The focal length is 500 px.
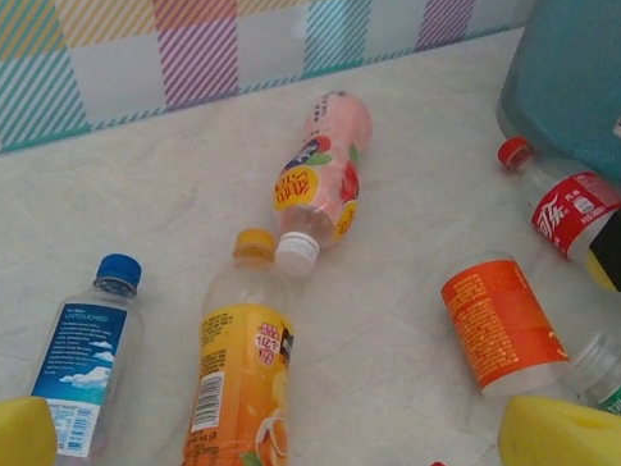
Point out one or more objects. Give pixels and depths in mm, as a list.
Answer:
- red-labelled bottle [572, 209]: 430 mm
- blue-labelled bottle [86, 360]: 285 mm
- orange juice bottle [240, 417]: 268 mm

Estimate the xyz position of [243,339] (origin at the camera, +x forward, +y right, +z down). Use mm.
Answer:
(299, -40, 64)

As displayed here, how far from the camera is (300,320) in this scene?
0.382m

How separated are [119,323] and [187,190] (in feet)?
0.598

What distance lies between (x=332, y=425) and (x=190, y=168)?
274 millimetres

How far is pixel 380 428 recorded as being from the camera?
336 mm

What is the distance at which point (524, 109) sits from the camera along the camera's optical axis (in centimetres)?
52.5

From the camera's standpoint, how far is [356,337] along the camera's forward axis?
0.378 metres

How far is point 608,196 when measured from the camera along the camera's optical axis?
0.425m

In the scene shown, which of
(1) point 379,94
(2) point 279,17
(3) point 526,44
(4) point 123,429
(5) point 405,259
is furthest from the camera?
(1) point 379,94

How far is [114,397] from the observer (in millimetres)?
327

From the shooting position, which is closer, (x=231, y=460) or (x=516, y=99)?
(x=231, y=460)

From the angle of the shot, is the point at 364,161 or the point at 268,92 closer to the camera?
the point at 364,161

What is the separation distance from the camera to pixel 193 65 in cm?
54.1

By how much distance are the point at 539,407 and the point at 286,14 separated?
0.547m

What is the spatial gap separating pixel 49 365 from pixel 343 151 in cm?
27.2

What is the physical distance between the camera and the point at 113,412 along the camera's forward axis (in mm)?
321

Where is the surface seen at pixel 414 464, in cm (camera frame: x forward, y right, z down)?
(32.3, 6.5, 14.7)
